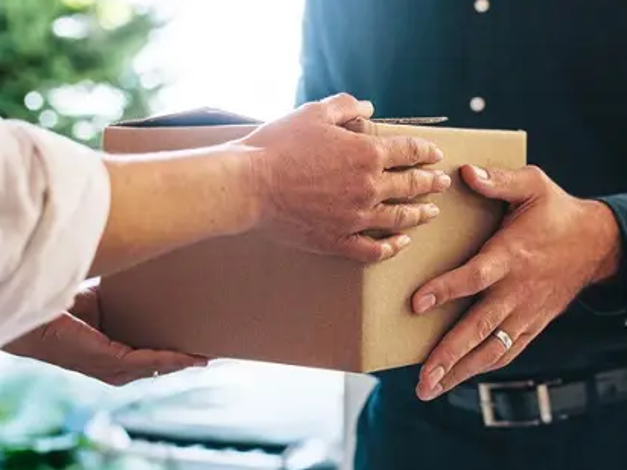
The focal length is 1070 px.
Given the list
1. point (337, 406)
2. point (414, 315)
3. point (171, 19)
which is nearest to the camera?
point (414, 315)

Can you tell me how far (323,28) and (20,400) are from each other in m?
0.81

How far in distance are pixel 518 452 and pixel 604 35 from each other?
35 centimetres

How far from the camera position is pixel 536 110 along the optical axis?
0.89 m

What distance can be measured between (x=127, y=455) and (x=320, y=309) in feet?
2.42

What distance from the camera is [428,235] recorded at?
718 mm

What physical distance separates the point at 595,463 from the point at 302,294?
307 mm

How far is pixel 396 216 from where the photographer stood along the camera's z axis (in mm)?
673

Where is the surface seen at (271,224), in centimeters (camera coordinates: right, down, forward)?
(-3, -1, 66)

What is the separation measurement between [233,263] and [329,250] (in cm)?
11

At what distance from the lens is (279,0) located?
1.05 meters

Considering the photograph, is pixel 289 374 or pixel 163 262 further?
pixel 289 374

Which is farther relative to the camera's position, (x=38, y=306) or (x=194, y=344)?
(x=194, y=344)

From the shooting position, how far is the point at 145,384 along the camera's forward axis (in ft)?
4.28

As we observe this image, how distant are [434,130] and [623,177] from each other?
0.24 metres

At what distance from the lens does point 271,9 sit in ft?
3.45

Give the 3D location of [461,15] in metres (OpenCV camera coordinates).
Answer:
(0.13, -0.19, 0.93)

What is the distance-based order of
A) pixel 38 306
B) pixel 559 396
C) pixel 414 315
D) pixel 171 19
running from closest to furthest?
1. pixel 38 306
2. pixel 414 315
3. pixel 559 396
4. pixel 171 19

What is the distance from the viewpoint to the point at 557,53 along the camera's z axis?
0.89 m

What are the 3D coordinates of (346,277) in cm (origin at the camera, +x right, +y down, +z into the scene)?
(2, 3, 69)

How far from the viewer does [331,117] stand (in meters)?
0.67

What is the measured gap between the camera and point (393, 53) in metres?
0.96
